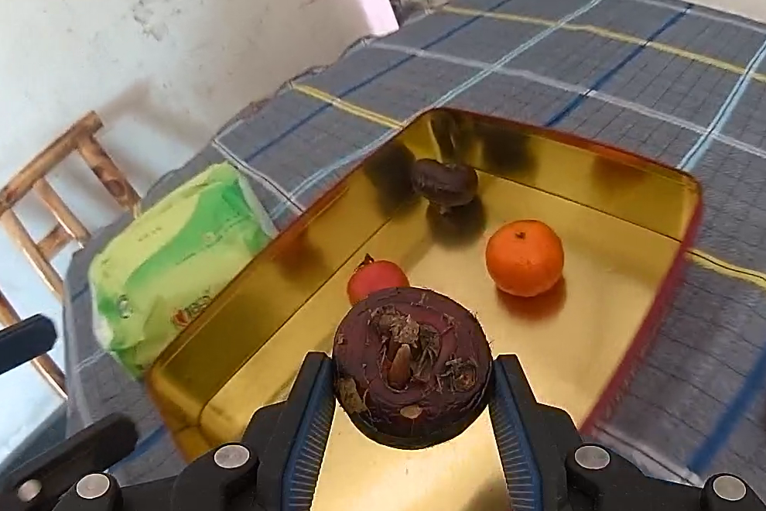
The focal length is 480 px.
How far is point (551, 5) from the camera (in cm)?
48.8
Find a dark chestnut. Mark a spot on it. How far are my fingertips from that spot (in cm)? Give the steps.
Where the fingertips would meet: at (413, 372), depth: about 12.9 cm
Dark chestnut: at (413, 358), depth: about 10.7 cm
Ahead = object depth - fingertip depth = 10.7 - 12.9 = -2.2 cm
Right of the fingertips: about 0.0 cm
Down from the fingertips: about -1.0 cm
Total distance = sqrt(ahead^2 + right^2 + down^2) = sqrt((-2.2)^2 + 0.0^2 + (-1.0)^2) = 2.4 cm
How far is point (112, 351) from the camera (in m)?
0.253
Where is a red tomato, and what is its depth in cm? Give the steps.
Pixel: (374, 273)
Opposite edges: (348, 283), (399, 266)
Apparent size = sqrt((399 - 348)^2 + (283 - 266)^2) = 54 px
Actual size: about 2.7 cm
Distance = focal length * actual size / apparent size = 480 * 2.7 / 54 = 24.0 cm
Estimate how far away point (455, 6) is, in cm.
55.9
